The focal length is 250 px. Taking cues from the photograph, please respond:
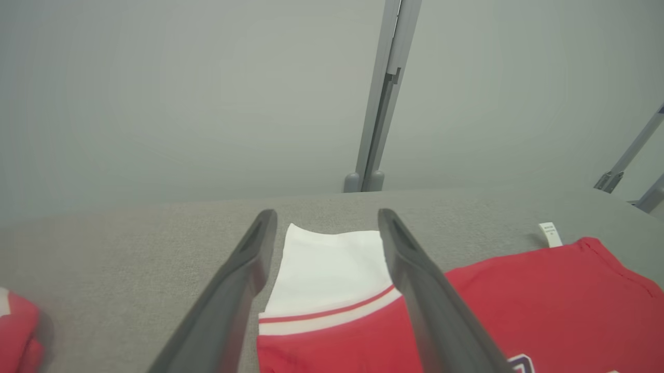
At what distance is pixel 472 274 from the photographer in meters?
0.26

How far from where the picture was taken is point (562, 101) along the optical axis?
0.67 meters

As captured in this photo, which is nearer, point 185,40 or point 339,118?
point 185,40

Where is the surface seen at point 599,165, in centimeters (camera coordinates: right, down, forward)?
(95.0, -11.5, 86.0)

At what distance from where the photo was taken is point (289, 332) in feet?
0.62

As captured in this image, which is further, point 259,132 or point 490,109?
point 490,109

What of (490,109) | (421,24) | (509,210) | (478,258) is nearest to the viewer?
(478,258)

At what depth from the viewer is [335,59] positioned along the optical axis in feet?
1.59

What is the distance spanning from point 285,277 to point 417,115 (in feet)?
1.70

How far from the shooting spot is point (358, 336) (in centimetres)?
19.1

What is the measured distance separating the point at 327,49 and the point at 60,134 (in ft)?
1.67

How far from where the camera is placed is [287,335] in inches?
7.35

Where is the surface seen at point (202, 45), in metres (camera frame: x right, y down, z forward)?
(-0.218, -0.256, 0.417)

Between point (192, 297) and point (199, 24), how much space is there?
42.3cm

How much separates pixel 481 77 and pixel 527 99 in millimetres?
169

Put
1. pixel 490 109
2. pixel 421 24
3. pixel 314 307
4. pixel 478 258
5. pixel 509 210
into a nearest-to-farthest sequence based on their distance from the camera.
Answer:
pixel 314 307 → pixel 478 258 → pixel 509 210 → pixel 421 24 → pixel 490 109

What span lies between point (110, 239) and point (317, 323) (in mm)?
225

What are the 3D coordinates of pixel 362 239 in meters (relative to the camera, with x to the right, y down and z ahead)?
(0.032, 0.045, 0.276)

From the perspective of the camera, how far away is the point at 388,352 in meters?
0.19

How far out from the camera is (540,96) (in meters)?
0.64

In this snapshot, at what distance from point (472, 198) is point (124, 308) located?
45.9cm

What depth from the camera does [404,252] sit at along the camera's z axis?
8.6 cm

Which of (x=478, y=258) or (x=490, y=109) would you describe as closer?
(x=478, y=258)
